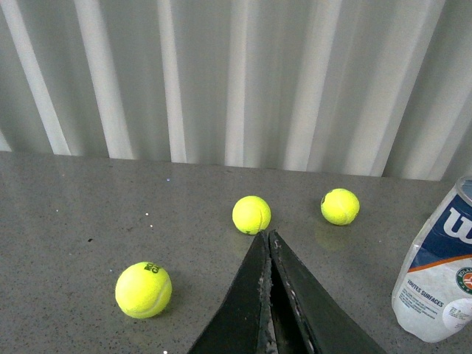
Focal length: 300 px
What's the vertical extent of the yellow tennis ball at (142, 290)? ~64mm
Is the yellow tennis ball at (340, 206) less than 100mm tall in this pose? Yes
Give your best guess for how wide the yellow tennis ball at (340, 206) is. ~66mm
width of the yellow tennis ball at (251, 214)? ~65mm
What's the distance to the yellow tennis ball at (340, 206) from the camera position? ~530mm
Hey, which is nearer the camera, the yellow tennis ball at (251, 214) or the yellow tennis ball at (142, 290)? The yellow tennis ball at (142, 290)
